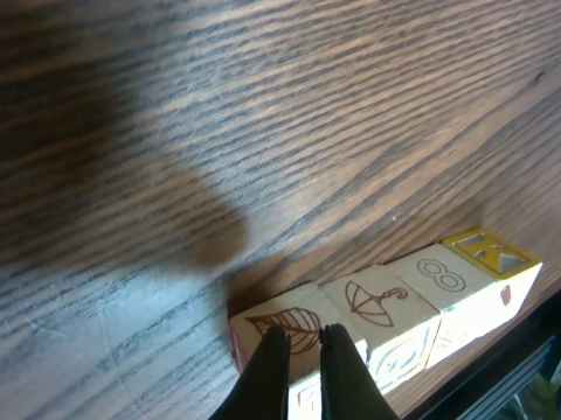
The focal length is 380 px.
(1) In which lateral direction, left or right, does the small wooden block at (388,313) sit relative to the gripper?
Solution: Right.
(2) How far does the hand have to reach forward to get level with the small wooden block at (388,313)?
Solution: Approximately 25 mm.
